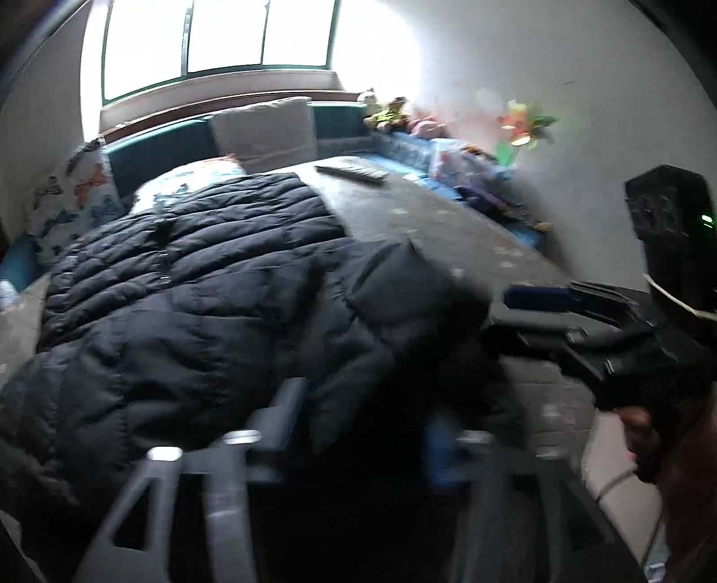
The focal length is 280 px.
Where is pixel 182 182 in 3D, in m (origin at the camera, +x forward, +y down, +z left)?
(0.886, -0.530, 0.744)

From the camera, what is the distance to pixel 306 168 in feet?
1.345

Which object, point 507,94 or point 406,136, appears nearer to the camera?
point 507,94

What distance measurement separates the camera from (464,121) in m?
1.375

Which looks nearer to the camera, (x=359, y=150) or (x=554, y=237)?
(x=554, y=237)

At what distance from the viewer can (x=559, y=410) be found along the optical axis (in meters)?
0.148

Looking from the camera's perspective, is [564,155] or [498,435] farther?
[564,155]

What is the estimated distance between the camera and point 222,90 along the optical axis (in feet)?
4.600

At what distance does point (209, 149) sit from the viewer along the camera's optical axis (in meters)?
1.143

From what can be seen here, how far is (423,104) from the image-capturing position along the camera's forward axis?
1526 mm

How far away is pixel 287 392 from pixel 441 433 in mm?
59

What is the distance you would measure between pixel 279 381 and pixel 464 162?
152.4cm

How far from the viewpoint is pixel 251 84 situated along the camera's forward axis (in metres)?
1.509

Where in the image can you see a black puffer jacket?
[179, 292]

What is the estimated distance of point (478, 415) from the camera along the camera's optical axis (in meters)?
0.146

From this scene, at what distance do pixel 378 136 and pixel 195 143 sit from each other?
50.13 inches

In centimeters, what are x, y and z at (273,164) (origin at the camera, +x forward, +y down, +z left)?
(133.2, -80.9, 48.7)

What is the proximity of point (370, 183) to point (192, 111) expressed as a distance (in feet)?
5.533
